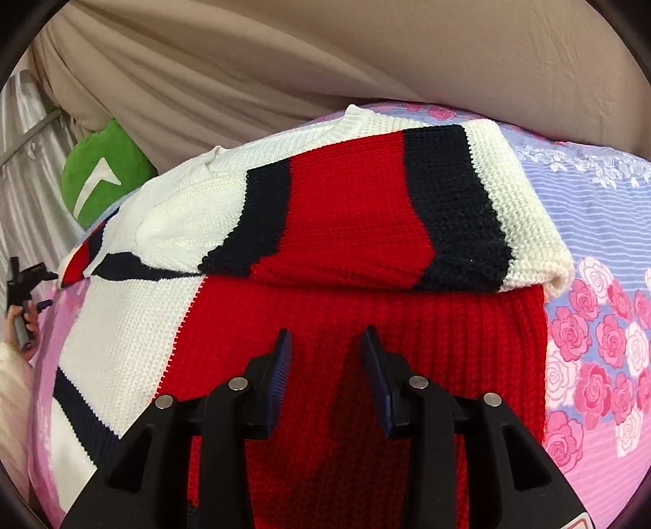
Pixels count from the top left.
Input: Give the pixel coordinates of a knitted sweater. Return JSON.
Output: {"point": [354, 227]}
